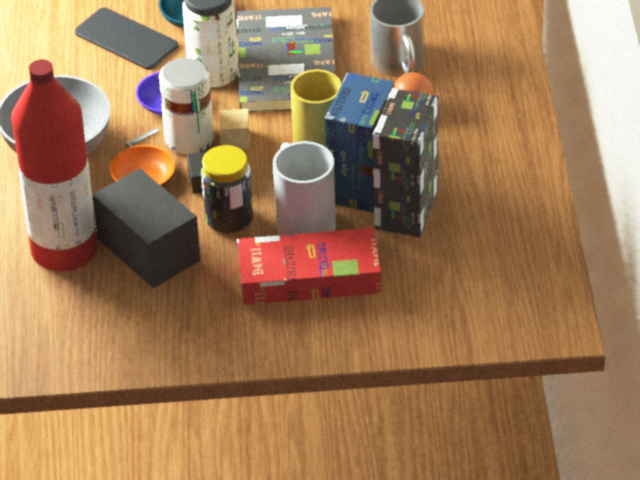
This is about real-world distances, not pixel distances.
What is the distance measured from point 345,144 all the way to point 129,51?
452 millimetres

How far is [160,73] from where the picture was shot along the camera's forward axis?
11.868ft

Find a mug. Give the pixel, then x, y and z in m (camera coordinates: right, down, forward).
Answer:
[304,189], at (-0.020, -0.065, 3.475)

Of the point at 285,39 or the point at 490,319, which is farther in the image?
the point at 285,39

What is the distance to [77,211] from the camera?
3.463m

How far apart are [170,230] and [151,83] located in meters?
0.369

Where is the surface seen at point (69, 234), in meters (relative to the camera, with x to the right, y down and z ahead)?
(-0.321, -0.007, 3.481)

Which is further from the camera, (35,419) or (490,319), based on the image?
(35,419)

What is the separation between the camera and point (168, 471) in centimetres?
449.1

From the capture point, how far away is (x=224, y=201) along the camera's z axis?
11.544 ft

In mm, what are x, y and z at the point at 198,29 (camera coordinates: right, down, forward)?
(-165, -286, 3698)

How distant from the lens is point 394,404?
458.4cm

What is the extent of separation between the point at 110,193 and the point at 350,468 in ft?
3.664

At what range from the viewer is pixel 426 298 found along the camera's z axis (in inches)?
136.66

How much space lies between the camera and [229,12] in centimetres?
369.6

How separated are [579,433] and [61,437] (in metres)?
0.919

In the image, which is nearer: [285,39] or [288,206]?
[288,206]

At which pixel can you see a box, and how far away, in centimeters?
[355,138], 350.3 centimeters

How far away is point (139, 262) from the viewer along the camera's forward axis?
349.1cm
